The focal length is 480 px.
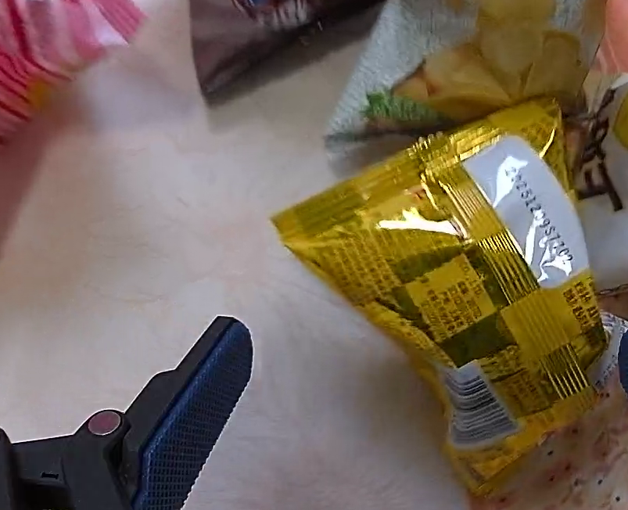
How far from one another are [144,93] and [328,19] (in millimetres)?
76

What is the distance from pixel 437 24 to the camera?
0.107 m

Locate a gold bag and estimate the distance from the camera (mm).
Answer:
(476, 262), 99 mm

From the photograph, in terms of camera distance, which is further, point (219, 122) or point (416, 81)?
point (219, 122)

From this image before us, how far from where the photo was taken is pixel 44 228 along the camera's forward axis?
155 millimetres

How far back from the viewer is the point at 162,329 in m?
0.152

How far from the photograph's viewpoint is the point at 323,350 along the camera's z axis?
15.5cm

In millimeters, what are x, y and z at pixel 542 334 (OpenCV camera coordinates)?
(51, 19, 101)

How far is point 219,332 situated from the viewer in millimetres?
110

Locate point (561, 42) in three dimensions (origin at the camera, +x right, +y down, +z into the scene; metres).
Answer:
(0.061, -0.053, 0.101)

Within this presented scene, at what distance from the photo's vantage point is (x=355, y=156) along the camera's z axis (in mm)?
165

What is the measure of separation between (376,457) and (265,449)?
0.036 meters

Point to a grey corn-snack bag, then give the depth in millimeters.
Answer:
(500,9), 99 millimeters

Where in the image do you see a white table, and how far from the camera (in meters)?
(141, 262), 0.156 meters

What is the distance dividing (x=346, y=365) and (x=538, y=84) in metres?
0.103

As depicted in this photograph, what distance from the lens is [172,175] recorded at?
0.162m

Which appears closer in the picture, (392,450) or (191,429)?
(191,429)

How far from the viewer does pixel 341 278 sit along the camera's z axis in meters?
0.106

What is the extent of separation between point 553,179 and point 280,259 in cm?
9.1

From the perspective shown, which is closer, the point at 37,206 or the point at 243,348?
the point at 243,348
